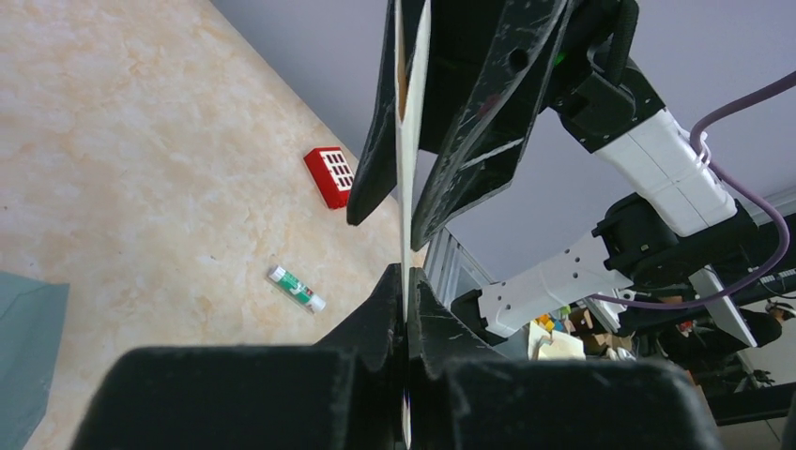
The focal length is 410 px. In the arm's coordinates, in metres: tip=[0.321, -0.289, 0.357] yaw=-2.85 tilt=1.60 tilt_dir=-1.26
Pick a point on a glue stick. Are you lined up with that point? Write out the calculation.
Glue stick: at (280, 276)
Spot straight below the gripper: (118, 449)
Gap right in the image ≈ 0.093 m
Gap up in the image ≈ 0.210 m
Image right, in the arm's axes = (cos(yaw), sin(yaw)) = (cos(-2.85), sin(-2.85)) = (-0.958, -0.287)
Image up, in the arm's axes = (-sin(yaw), cos(yaw)) = (0.287, -0.958)
Move = gap right * image right + gap up * image up = 0.093 * (-0.958, -0.287) + 0.210 * (0.287, -0.958) = (-0.029, -0.228) m
Goal = tip + move = (0.321, -0.289) + (-0.029, -0.228) = (0.292, -0.517) m
Distance to move = sqrt((-0.029)^2 + (-0.228)^2) = 0.230 m
Lined up (within 0.02 m)? 0.230 >= 0.02, so no
